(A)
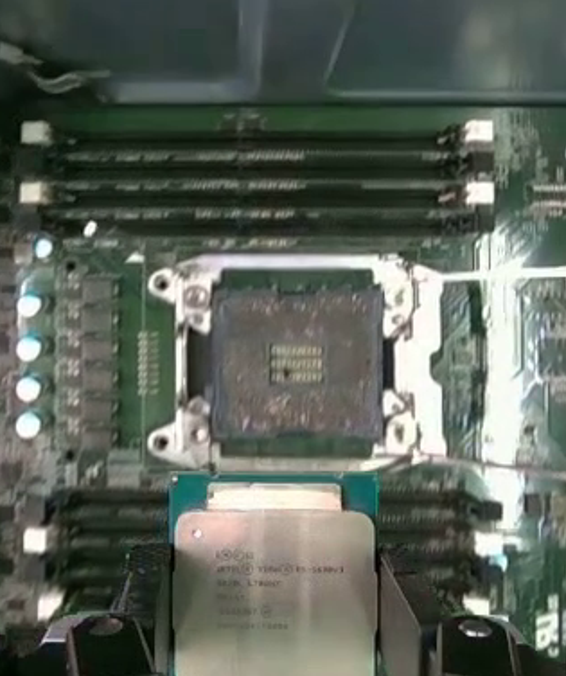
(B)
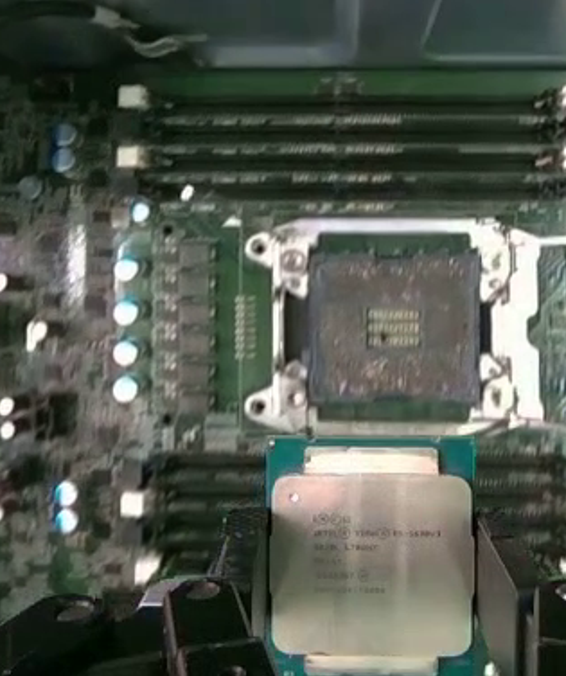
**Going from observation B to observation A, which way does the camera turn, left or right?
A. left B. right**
B. right

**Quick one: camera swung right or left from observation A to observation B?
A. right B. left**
B. left

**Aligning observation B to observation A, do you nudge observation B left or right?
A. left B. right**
A. left

